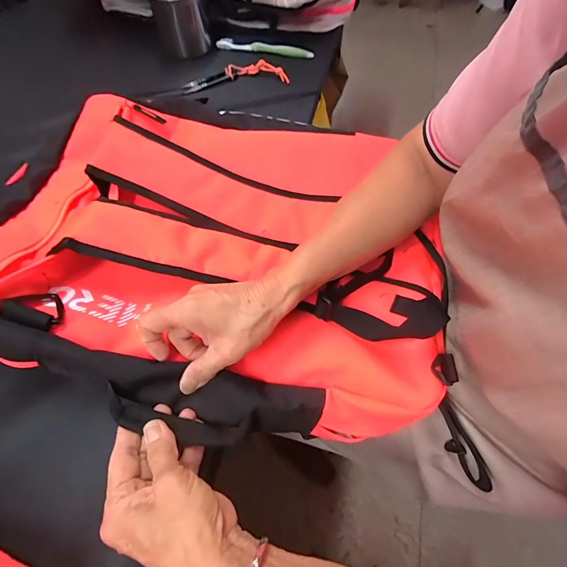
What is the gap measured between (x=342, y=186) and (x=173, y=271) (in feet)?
1.06

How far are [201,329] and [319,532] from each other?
827 mm

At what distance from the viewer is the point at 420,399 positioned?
0.28 m

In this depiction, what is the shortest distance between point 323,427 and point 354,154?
0.38 meters

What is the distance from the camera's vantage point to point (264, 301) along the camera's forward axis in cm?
27.7

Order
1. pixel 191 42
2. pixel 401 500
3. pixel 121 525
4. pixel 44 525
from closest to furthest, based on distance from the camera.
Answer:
1. pixel 121 525
2. pixel 44 525
3. pixel 191 42
4. pixel 401 500

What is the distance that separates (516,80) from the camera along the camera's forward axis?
0.23m

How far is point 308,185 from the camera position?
1.722ft

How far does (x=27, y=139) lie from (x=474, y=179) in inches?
24.32

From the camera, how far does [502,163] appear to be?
0.633ft

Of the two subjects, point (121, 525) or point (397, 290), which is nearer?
point (121, 525)

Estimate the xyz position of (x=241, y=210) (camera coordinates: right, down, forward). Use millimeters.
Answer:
(-51, -88, 384)

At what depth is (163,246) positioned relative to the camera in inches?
12.99

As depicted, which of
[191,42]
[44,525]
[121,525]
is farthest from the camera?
[191,42]

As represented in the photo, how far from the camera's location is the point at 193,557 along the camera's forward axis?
0.641 feet

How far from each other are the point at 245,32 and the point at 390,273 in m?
0.59

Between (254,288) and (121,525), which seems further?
(254,288)

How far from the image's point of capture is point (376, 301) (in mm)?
341

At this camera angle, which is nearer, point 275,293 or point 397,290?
point 275,293

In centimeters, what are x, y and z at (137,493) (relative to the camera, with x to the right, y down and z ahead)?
(-10.5, 15.0, 22.7)

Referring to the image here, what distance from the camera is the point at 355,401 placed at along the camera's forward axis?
29.8 cm

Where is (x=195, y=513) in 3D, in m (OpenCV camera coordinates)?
(-0.058, 0.150, 0.207)

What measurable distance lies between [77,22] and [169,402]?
2.856 ft
